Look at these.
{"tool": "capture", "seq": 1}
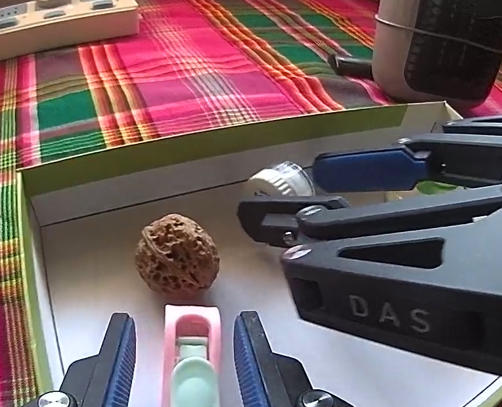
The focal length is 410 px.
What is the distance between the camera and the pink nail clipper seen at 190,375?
109 millimetres
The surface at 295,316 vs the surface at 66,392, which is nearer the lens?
the surface at 66,392
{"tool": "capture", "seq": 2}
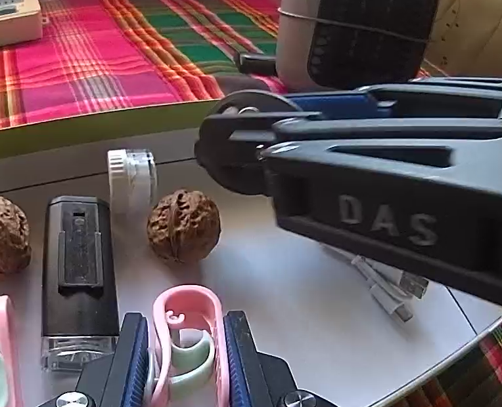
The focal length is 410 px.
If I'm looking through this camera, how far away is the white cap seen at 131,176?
152 millimetres
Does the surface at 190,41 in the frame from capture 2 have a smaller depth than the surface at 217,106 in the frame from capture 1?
no
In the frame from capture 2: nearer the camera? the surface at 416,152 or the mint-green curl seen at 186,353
the surface at 416,152
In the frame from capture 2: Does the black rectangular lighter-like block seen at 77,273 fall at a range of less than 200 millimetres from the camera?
yes
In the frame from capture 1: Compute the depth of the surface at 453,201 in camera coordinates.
92 millimetres
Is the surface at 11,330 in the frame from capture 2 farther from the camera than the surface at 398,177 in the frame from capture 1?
no
